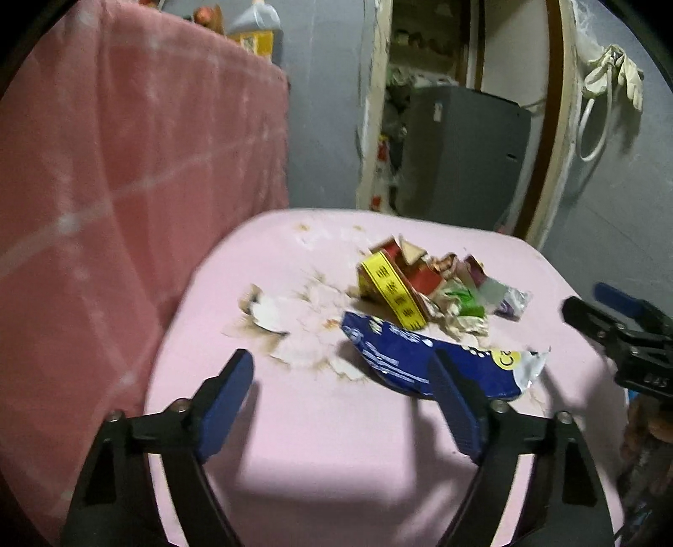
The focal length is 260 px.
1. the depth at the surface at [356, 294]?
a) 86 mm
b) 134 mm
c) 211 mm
c)
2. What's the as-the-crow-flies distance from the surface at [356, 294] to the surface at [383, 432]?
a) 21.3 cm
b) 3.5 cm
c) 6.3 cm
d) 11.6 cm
d)
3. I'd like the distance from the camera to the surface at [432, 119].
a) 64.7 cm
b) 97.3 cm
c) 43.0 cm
b)
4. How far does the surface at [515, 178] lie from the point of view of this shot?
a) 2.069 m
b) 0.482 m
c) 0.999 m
c)
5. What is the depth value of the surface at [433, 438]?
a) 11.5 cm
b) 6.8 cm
a)
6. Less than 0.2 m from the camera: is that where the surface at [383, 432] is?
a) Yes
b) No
a)
